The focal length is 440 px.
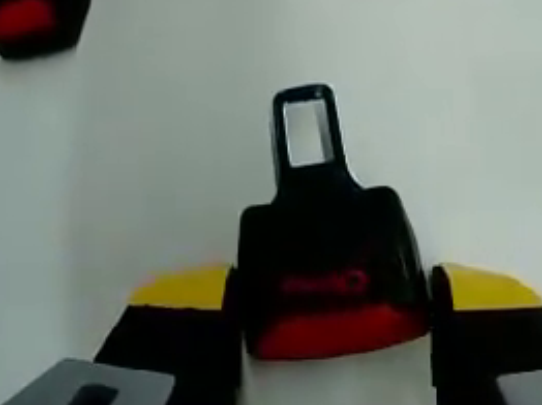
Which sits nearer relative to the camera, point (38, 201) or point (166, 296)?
point (166, 296)

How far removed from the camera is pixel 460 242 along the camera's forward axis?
13.0 centimetres

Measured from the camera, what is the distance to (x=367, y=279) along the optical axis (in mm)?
105

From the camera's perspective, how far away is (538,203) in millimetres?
127

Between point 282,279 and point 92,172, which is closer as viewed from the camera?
point 282,279

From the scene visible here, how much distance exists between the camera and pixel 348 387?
0.407 feet

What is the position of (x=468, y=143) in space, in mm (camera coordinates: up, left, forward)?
(18, -67, 138)

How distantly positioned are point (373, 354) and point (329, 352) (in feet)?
0.082

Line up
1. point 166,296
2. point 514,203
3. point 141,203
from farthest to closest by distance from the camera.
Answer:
point 141,203 > point 514,203 > point 166,296

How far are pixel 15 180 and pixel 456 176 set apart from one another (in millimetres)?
174

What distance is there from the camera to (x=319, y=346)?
10.7 cm

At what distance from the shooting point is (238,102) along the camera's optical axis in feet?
0.522

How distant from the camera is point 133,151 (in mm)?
161

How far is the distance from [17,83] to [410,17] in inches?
7.34

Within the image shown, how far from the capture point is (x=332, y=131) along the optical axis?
14.6cm

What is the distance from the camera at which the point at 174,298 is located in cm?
10.1

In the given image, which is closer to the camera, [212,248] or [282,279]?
[282,279]

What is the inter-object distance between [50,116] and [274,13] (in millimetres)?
109

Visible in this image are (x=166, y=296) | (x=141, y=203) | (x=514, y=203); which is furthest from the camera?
(x=141, y=203)

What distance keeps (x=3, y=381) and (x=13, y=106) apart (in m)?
0.125

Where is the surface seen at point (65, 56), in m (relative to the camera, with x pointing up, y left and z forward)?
(0.063, 0.100, 0.185)

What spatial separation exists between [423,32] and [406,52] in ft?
0.042

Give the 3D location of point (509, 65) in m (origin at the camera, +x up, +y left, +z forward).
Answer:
(0.048, -0.091, 0.142)
